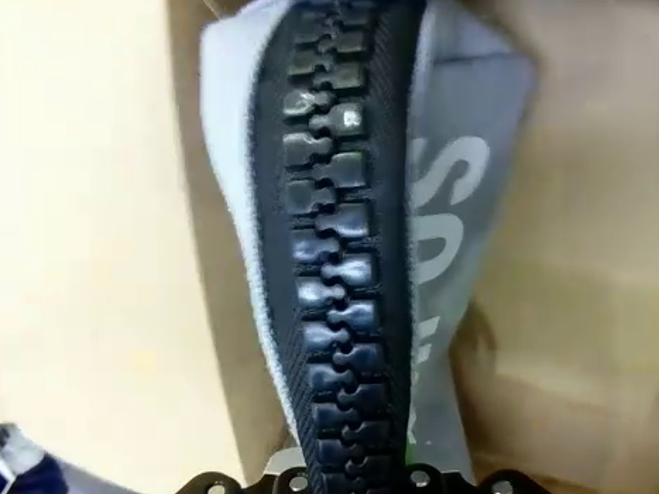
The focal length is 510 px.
What is the depth value of the point at (233, 314)?

about 17.4 cm

Estimate the true distance between the point at (233, 314) and the point at (642, 453).

about 20.0 cm

camera to the point at (345, 455) distance pls

about 8.8 cm

Tell me which of the point at (55, 349) and the point at (192, 281) sits nearer to the lens.

the point at (192, 281)

how far is the point at (103, 10) from the point at (192, 281) in real life

about 8.7 cm

Is the point at (642, 453) or is the point at (103, 10) the farther one from the camera?

the point at (642, 453)

Tell me the distance from the camera to the point at (13, 254).

about 19.0 cm

